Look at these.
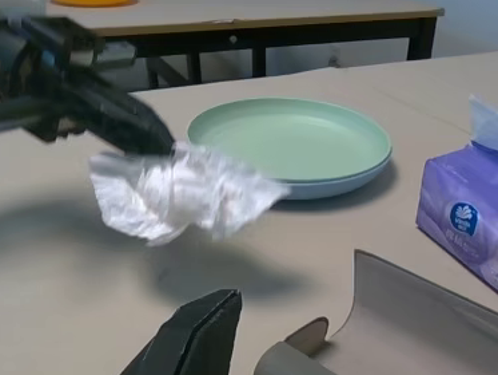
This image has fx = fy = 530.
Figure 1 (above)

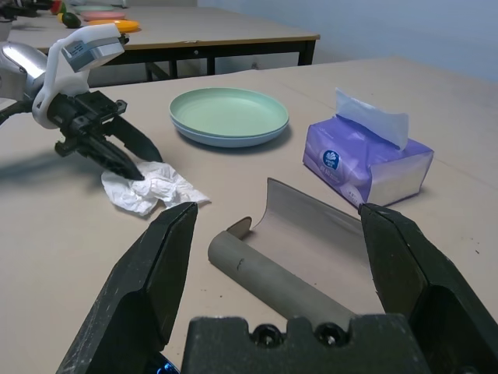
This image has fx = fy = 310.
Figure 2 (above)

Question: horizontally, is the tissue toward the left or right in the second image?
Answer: right

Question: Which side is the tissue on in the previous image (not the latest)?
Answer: left

